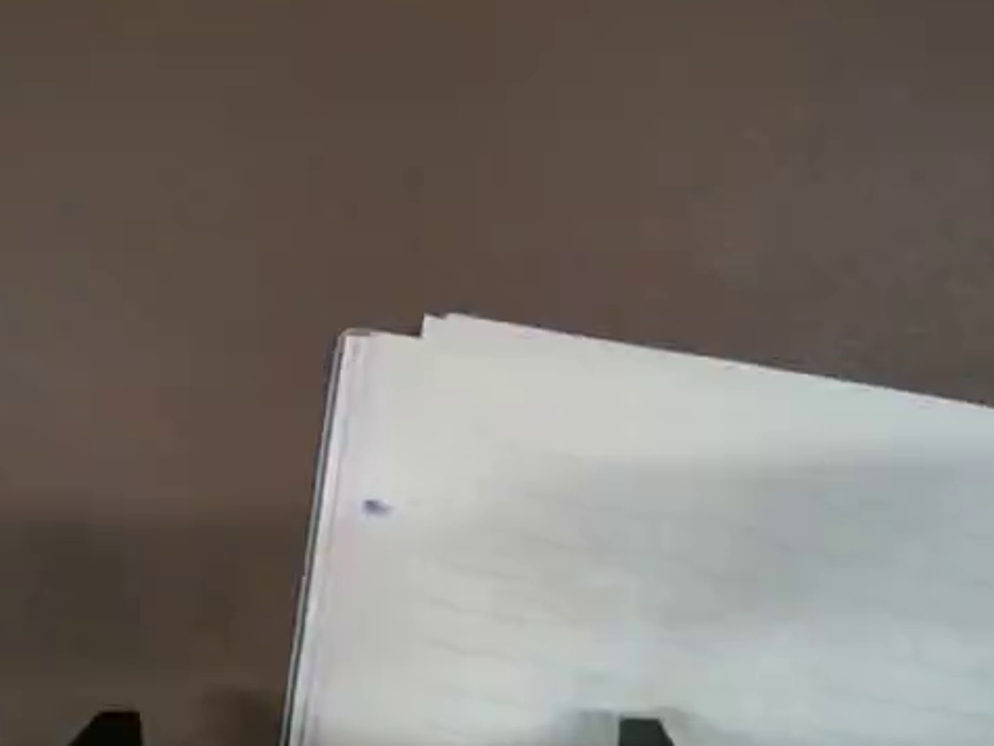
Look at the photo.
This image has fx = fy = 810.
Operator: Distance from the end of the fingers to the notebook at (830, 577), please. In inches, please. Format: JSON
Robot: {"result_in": 3.5}
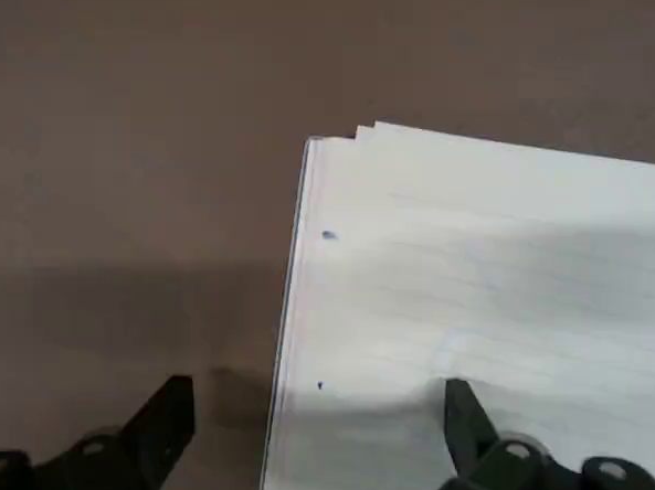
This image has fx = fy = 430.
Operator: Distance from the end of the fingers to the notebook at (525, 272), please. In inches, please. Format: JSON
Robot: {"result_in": 3.2}
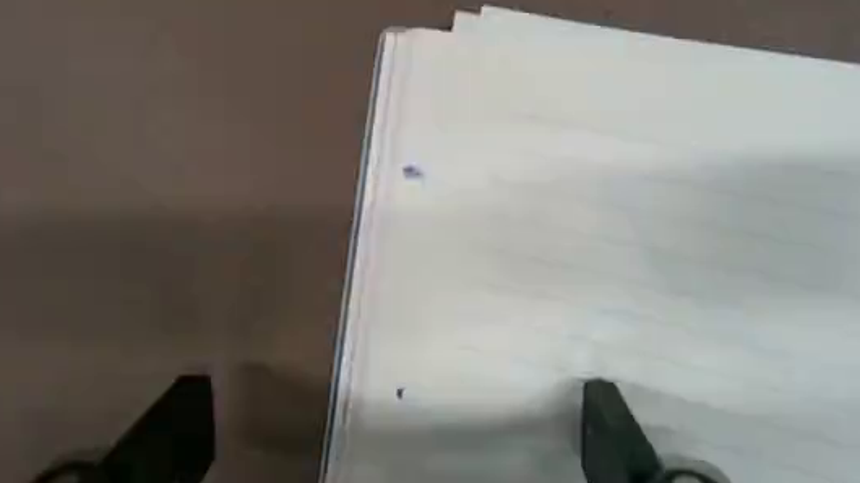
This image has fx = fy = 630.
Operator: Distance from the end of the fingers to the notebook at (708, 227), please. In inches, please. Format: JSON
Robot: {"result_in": 3.2}
